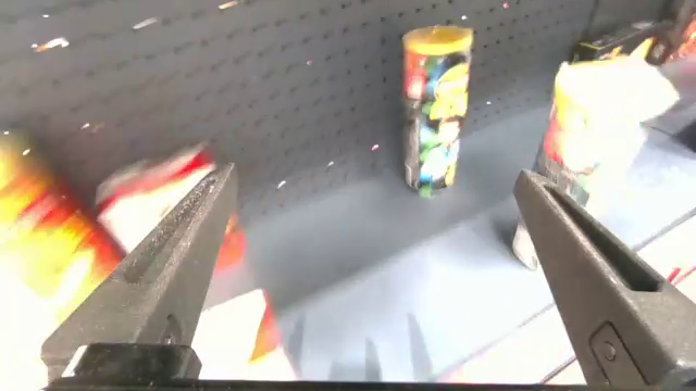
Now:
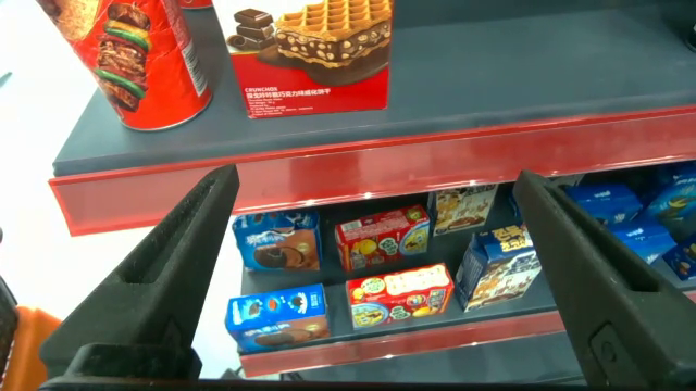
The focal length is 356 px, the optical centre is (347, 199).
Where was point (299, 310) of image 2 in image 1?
out of view
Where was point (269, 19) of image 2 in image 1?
out of view
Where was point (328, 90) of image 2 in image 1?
out of view
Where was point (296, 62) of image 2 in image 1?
out of view
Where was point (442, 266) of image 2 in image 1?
out of view
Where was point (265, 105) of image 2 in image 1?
out of view
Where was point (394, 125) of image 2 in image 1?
out of view
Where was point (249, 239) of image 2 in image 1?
out of view
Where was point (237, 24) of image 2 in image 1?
out of view
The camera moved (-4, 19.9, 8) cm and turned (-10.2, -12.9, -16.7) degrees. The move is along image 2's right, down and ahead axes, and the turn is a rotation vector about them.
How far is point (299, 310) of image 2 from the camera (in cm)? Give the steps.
Same point in image 1: out of view, so can't triangulate
Depth by eye ≈ 47.7 cm
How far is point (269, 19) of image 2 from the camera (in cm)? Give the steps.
Same point in image 1: out of view, so can't triangulate
Depth by eye ≈ 19.0 cm
